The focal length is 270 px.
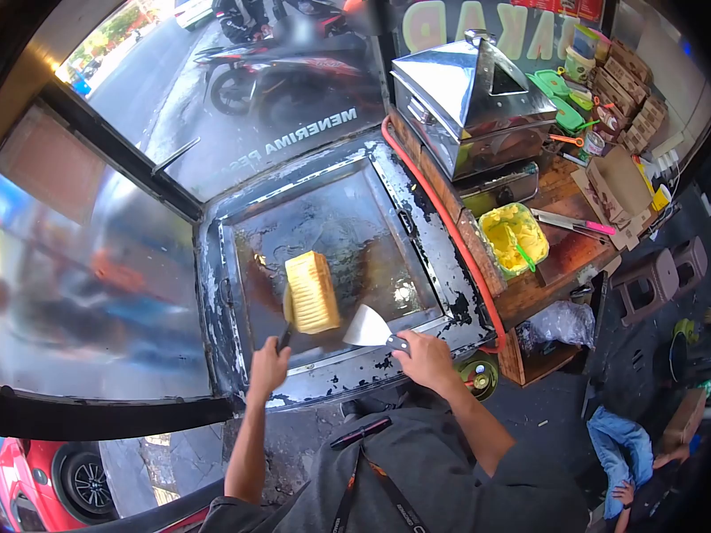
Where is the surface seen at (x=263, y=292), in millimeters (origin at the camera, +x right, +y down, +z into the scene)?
(-250, 71, 717)

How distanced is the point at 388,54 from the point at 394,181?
1.193 ft

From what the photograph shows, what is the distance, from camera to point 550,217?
590mm

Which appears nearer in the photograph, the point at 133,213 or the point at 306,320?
the point at 306,320

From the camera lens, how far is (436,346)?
424mm

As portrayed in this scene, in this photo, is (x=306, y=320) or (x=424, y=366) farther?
(x=306, y=320)

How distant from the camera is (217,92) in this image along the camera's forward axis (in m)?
2.062

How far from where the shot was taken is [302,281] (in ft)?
2.020

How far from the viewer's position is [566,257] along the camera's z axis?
1.814 feet

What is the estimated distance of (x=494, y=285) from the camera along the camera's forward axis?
511 millimetres

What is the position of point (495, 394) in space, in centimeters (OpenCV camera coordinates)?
(75.2, 67.5, 119.7)

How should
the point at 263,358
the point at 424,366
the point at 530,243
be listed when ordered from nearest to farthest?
1. the point at 424,366
2. the point at 263,358
3. the point at 530,243

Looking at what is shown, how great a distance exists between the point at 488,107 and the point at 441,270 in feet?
1.248

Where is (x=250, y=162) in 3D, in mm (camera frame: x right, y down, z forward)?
(-322, -324, 760)

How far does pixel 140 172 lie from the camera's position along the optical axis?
0.549m

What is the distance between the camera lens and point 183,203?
74.0cm

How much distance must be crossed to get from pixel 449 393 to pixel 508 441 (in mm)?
135

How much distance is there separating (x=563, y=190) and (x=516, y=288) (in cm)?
38.0

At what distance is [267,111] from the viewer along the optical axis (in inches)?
73.07

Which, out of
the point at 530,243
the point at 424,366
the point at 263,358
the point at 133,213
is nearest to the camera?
the point at 424,366

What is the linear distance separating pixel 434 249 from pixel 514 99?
0.401m

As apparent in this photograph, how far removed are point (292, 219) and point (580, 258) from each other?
82.4cm

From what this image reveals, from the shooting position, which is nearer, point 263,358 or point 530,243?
point 263,358
